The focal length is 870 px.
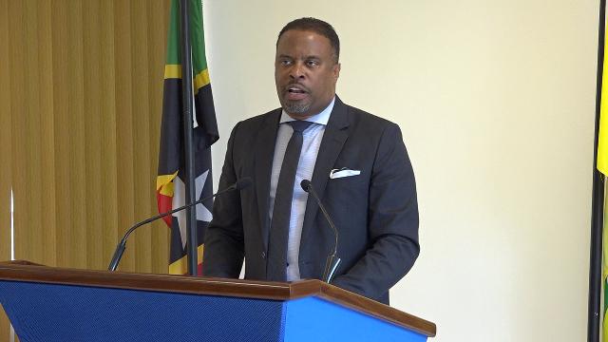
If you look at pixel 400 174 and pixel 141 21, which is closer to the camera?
pixel 400 174

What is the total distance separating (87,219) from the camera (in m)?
4.75

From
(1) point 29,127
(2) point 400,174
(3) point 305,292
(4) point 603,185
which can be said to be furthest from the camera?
(1) point 29,127

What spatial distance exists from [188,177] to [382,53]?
1.18m

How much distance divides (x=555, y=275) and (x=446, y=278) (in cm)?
54

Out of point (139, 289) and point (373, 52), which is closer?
point (139, 289)

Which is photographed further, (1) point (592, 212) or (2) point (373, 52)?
(2) point (373, 52)

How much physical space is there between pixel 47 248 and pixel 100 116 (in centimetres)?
76

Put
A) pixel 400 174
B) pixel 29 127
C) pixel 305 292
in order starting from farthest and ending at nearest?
pixel 29 127 → pixel 400 174 → pixel 305 292

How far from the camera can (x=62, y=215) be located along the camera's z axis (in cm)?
467

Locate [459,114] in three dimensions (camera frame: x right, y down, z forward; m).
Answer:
(0.76, -0.28, 4.30)

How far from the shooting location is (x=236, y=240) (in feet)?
9.05

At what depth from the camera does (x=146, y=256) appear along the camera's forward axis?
4898 millimetres

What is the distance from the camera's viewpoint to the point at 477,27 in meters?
4.25

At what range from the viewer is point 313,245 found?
2508 mm

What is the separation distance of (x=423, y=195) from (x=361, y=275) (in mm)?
2145

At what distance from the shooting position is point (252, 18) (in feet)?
16.2

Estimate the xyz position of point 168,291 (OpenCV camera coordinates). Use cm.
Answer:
(-25, 22, 159)

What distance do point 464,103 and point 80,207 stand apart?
6.89 feet

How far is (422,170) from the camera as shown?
174 inches

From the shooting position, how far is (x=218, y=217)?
2.75 m

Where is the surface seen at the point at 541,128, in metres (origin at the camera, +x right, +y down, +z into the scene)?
(1.12, -0.20, 4.10)

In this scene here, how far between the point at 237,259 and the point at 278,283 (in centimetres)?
123
